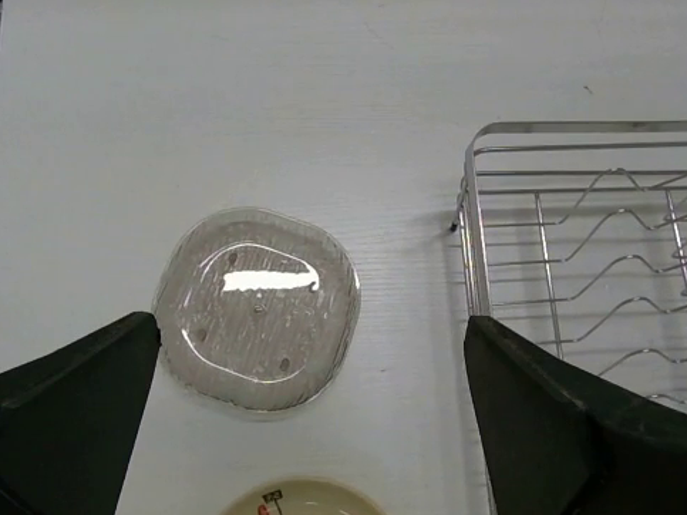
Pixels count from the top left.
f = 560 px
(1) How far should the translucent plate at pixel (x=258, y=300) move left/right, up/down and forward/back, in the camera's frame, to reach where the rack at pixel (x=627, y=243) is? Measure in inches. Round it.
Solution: Right 12 inches, then up 2 inches, then forward 1 inch.
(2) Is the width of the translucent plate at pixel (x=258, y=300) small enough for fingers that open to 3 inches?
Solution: No.
